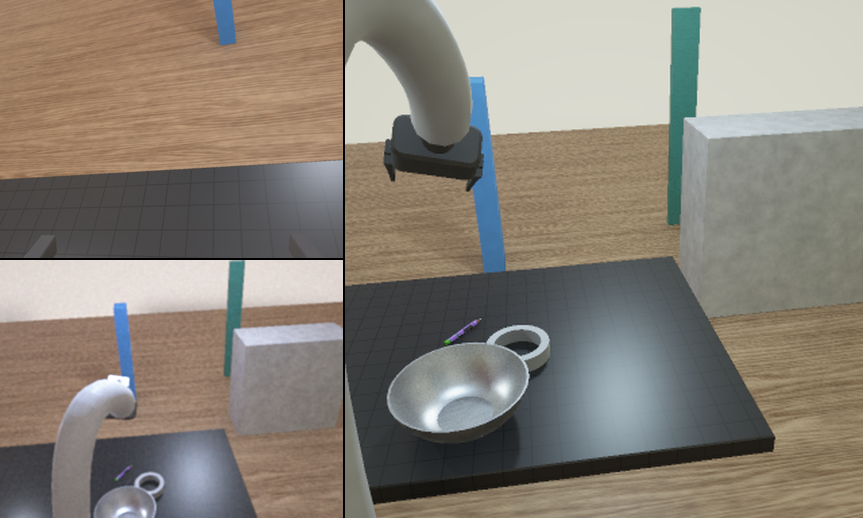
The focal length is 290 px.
Please tell me whether the spot at pixel <263, 123> or the spot at pixel <165, 16> is farther from the camera.
spot at pixel <165, 16>
Who's farther from the camera here, the spot at pixel <302, 137> or the spot at pixel <23, 88>?
spot at pixel <23, 88>
Find the depth of the spot at pixel <76, 80>. (Unit: centimetres) Number only.
209
Depth to the spot at pixel <50, 39>, please. (Unit: centimetres) Number only.
265
how far is it the spot at pixel <23, 88> to the spot at pixel <76, 80>
(Unit: centimetres) Number only.
46
